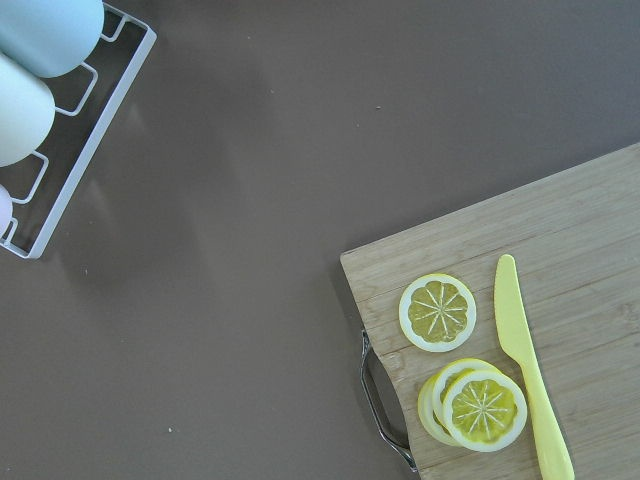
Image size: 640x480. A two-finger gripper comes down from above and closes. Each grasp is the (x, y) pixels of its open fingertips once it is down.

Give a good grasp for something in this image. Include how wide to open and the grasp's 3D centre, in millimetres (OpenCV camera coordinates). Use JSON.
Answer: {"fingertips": [[472, 348], [475, 454]], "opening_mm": 77, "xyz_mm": [115, 118, 348]}

